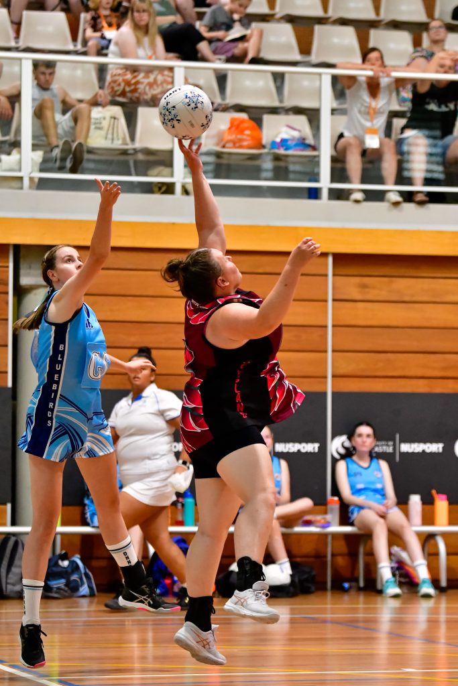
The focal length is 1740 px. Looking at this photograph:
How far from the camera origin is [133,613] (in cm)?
1359

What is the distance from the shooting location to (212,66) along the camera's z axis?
1685cm

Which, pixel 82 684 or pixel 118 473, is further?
pixel 118 473

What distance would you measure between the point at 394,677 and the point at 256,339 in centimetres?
169

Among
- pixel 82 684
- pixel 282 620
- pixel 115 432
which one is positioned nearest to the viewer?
pixel 82 684

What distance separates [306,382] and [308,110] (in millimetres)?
2693

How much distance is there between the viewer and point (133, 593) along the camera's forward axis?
8.75 meters

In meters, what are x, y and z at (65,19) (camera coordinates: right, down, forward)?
(-1.85, -3.66, 19.71)

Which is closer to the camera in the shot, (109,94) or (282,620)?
(282,620)

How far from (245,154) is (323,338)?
79.0 inches

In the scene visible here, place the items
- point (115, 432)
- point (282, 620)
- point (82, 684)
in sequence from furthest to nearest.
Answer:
point (115, 432) → point (282, 620) → point (82, 684)

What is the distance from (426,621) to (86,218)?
6.07 meters

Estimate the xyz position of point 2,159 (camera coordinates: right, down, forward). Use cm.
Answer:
(-212, -171, 1628)

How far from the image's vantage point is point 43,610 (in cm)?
1377

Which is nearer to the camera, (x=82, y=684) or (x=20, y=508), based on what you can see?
(x=82, y=684)

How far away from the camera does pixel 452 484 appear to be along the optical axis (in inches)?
687

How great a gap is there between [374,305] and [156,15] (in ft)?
15.6

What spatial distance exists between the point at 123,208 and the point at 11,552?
3.58m

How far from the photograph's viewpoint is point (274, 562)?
16.3 m

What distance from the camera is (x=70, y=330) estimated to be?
8.31 meters

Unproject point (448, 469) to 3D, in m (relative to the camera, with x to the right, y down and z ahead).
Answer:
(2.20, 1.27, 17.45)

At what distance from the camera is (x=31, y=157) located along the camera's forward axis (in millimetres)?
16384

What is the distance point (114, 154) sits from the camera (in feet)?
54.2
